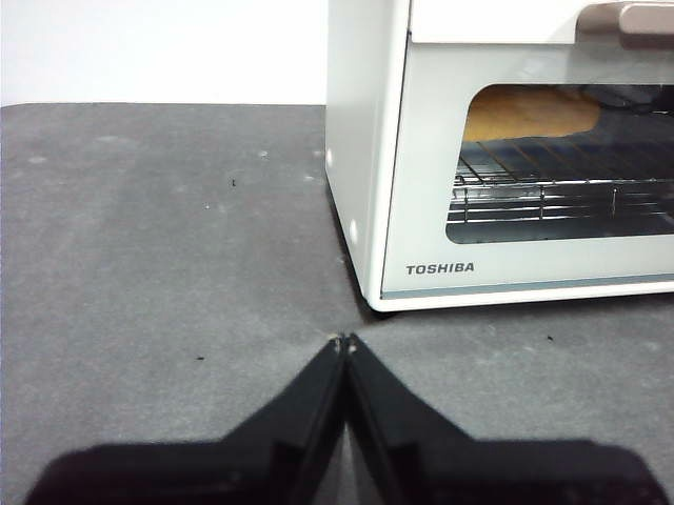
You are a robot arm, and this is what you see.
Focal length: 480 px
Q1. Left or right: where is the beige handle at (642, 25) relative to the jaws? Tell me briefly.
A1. Easy: right.

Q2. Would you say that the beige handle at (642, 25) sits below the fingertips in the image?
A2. No.

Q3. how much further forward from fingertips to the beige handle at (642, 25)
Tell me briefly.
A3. Estimated 9.8 centimeters.

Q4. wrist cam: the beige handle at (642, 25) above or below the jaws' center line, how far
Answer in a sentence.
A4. I'd say 8.9 centimeters up.

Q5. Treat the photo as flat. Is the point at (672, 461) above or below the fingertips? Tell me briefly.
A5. In the photo, the point at (672, 461) is below the fingertips.

